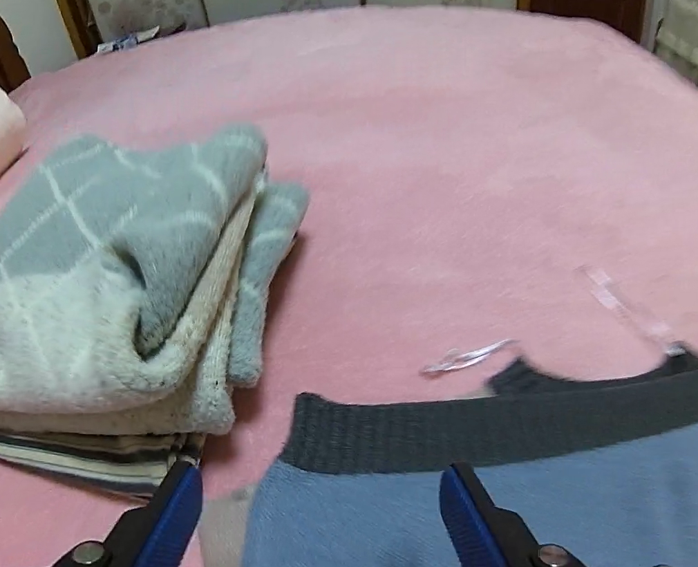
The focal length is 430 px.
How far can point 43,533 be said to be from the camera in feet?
0.52

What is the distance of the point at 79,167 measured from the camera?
0.27 m

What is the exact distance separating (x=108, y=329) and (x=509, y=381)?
0.19m

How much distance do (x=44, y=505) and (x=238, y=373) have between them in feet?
0.48

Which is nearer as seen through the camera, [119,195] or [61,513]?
[61,513]

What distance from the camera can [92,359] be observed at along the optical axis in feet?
0.49

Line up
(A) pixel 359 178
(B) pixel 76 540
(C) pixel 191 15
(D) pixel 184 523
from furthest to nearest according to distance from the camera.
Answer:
(C) pixel 191 15
(A) pixel 359 178
(B) pixel 76 540
(D) pixel 184 523

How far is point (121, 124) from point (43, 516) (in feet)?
1.88

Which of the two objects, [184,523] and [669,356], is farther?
[669,356]

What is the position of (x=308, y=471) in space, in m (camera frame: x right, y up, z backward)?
(-0.018, -0.084, -0.177)

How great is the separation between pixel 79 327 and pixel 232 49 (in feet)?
2.73

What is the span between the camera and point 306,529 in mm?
156

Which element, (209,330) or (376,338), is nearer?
(209,330)

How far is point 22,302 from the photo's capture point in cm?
18.6

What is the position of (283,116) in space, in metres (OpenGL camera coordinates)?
(-0.073, 0.200, -0.472)

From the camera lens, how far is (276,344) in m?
0.25

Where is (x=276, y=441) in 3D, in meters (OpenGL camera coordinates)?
(-0.038, -0.083, -0.211)

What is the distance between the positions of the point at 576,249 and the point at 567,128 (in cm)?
23.4

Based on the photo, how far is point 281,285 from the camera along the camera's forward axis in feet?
0.93

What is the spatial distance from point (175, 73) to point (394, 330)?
755 millimetres

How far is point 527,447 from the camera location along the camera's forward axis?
6.81 inches

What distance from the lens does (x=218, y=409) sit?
183 millimetres

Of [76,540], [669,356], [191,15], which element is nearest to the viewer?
[76,540]
